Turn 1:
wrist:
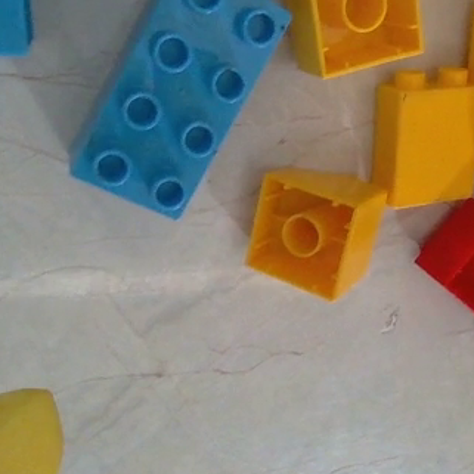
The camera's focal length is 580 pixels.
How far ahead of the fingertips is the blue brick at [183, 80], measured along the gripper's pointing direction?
Roughly 7.7cm
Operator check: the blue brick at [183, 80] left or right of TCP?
Left
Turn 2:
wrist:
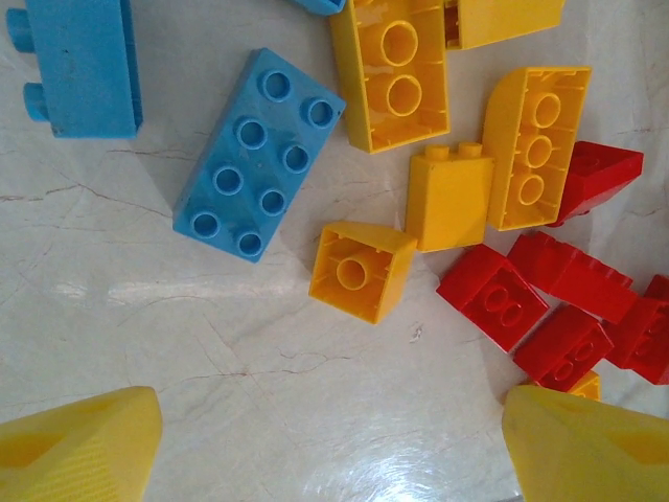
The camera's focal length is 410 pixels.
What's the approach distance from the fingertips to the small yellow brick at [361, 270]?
Roughly 7.8cm
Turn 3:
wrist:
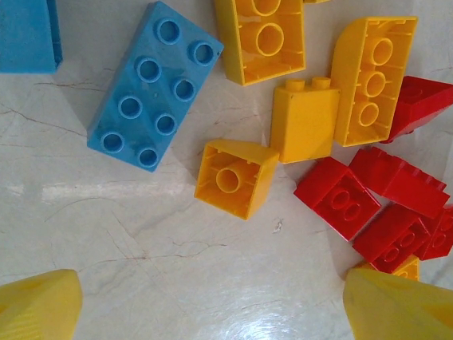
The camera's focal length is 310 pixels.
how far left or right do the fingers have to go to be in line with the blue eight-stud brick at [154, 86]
Left by 2.3cm
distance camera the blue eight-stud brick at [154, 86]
Roughly 12.5cm
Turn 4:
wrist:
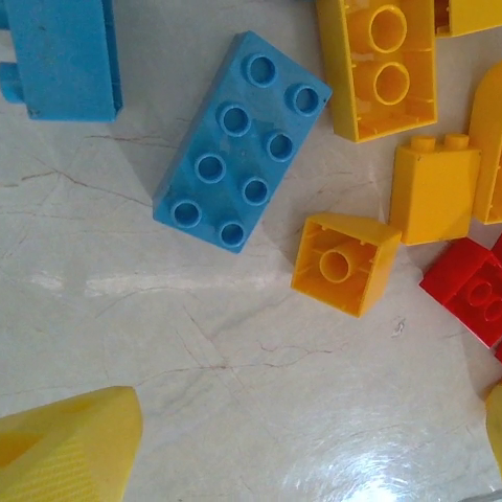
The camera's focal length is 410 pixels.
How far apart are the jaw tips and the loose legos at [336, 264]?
Roughly 7.7cm
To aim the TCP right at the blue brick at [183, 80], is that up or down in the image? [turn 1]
Up
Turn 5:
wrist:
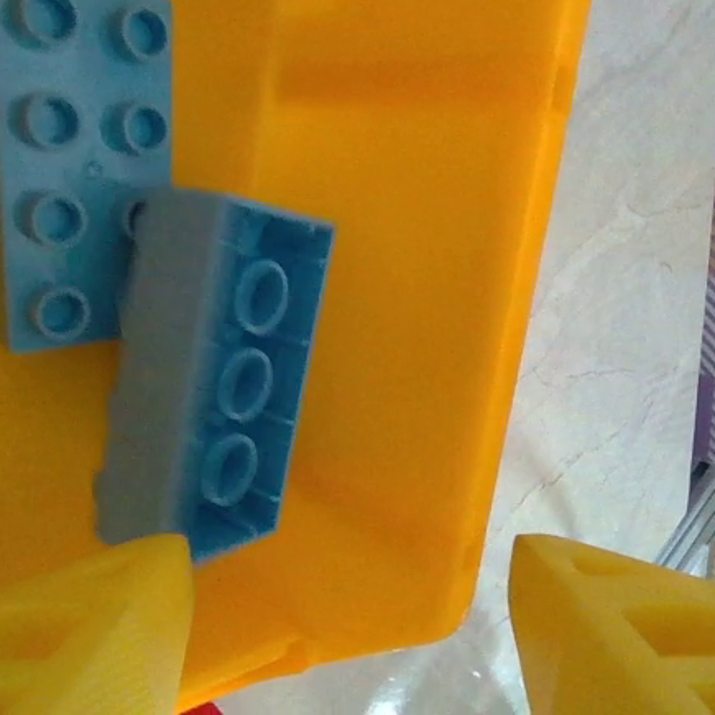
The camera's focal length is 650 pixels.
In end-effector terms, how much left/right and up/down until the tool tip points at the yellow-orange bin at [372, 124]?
Right by 0.5cm and up by 5.0cm
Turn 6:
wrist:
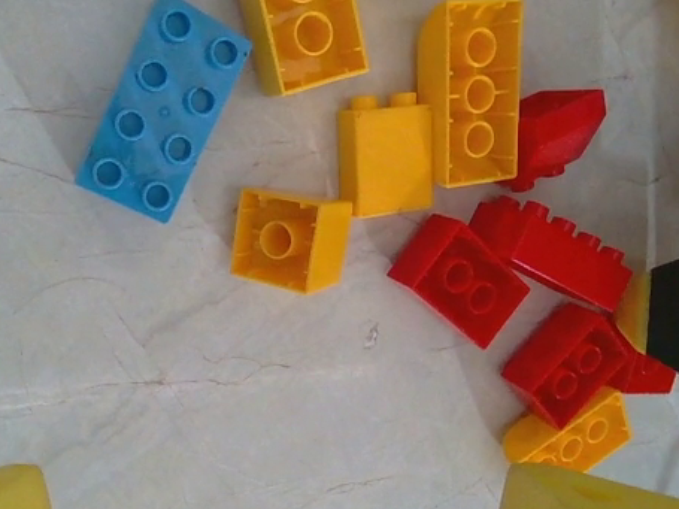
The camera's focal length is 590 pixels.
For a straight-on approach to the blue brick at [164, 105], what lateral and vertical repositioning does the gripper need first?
Left by 3.3cm and up by 4.0cm
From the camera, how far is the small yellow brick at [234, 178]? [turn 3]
Roughly 16.1cm
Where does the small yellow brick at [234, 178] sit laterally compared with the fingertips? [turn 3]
Right by 1.2cm
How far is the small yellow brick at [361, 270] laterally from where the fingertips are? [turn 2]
Right by 1.3cm
